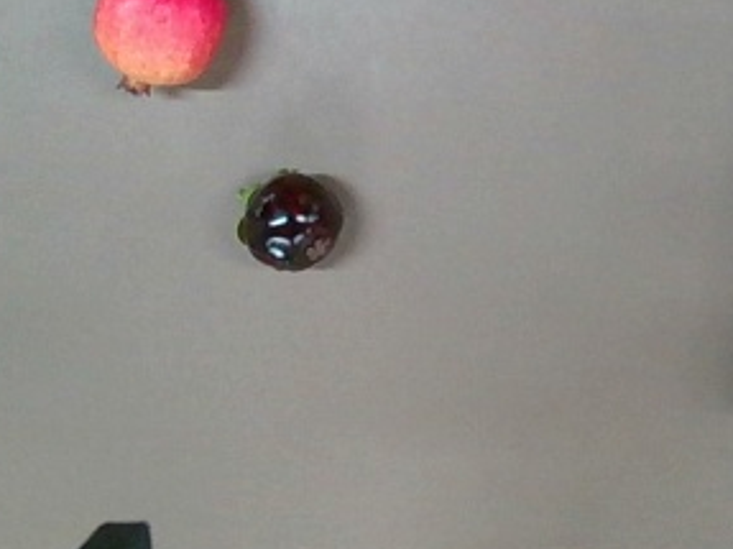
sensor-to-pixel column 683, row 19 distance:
58 cm
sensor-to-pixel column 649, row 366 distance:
63 cm
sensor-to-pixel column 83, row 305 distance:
70 cm
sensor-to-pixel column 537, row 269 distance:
63 cm
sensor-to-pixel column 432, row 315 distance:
65 cm
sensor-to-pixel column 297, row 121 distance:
64 cm
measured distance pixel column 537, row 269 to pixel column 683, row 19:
18 cm
